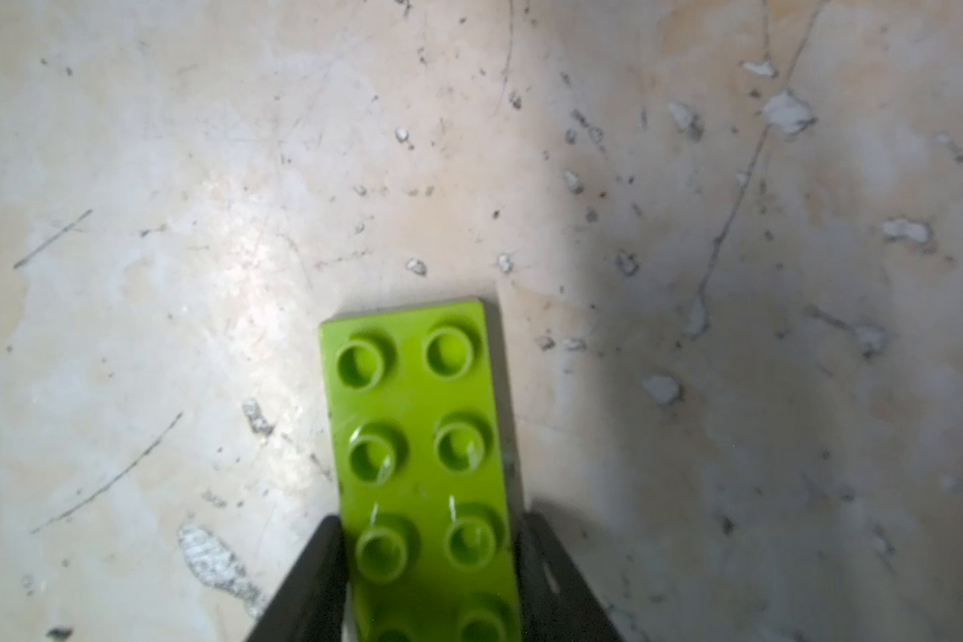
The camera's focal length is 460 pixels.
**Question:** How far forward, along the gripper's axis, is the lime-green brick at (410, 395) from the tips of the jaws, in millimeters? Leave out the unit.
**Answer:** 5

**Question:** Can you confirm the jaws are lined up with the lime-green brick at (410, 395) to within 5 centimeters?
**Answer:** Yes

